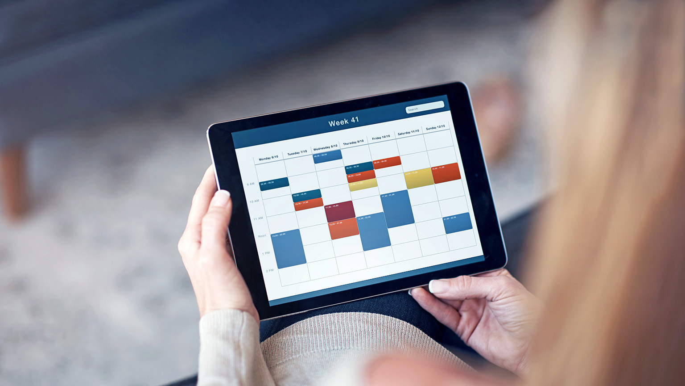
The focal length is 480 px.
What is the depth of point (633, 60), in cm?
22.8
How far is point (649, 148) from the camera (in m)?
0.232
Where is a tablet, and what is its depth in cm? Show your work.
Location: (357, 198)
Edges: (233, 214), (488, 181)
Apparent size = √((488 − 233)² + (214 − 181)²) = 257 px
Actual size ≈ 23.6 cm
Depth = focal length × actual size ÷ apparent size = 480 × 23.6 ÷ 257 = 44.1 cm
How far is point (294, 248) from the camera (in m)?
0.433
